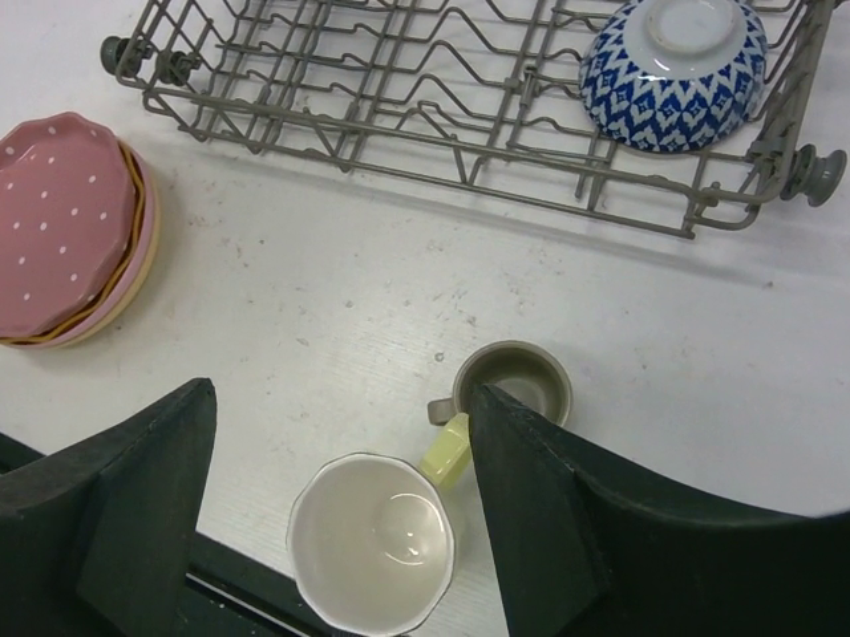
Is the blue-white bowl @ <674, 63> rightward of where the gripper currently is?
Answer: yes
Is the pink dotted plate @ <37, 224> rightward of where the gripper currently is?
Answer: no
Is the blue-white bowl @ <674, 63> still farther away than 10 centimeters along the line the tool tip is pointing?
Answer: yes
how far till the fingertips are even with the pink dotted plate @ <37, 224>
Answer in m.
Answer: around 0.284 meters
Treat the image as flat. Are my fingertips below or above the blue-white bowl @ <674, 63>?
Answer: below
